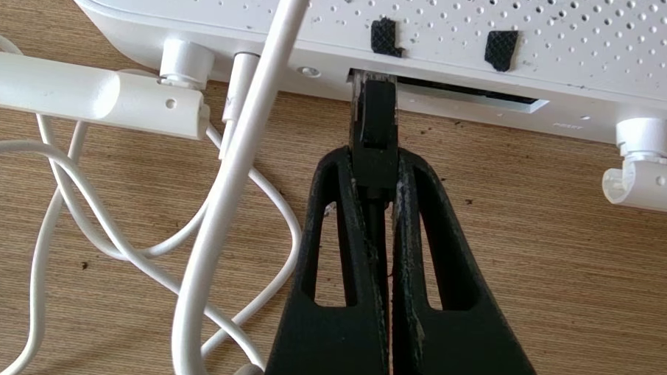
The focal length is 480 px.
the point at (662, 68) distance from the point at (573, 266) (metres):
0.069
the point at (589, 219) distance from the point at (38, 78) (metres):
0.181
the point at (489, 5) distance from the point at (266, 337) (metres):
0.122
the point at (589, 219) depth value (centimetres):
16.6
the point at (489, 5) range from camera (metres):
0.133
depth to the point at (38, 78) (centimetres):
13.4
